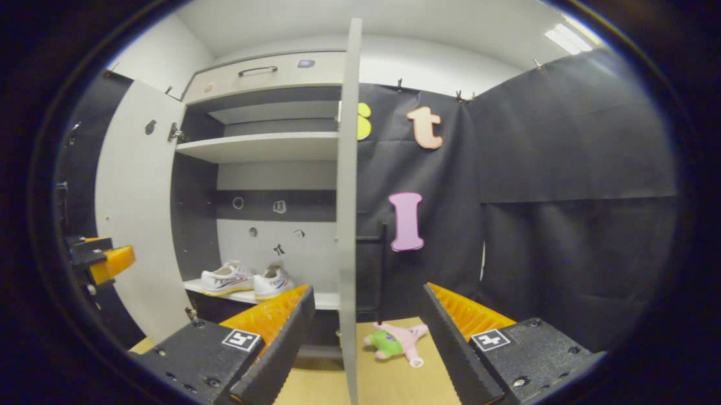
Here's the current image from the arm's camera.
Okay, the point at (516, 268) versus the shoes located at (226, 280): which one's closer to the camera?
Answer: shoes located at (226, 280)
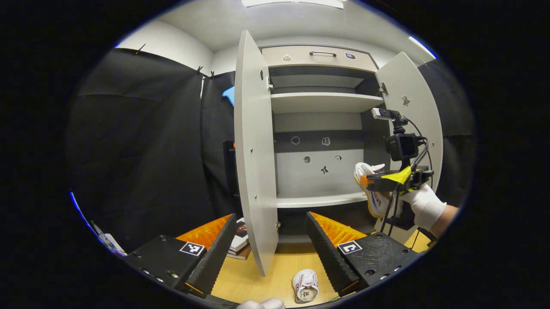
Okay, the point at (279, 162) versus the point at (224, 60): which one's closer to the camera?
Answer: point at (279, 162)
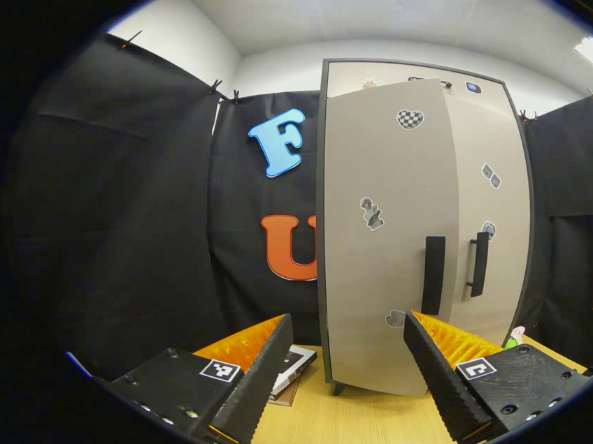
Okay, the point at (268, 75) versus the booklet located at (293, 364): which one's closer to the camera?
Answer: booklet located at (293, 364)
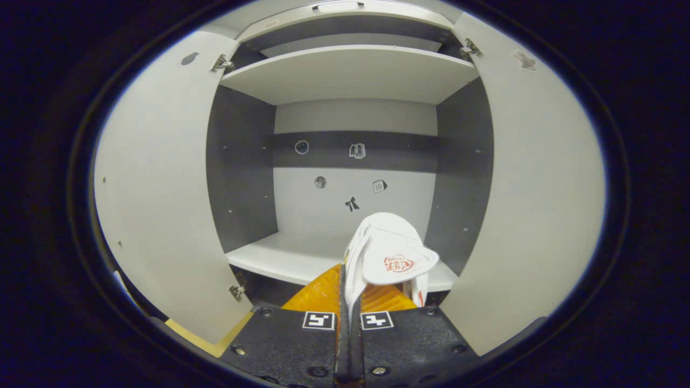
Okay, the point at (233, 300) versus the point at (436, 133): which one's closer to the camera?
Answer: point at (233, 300)
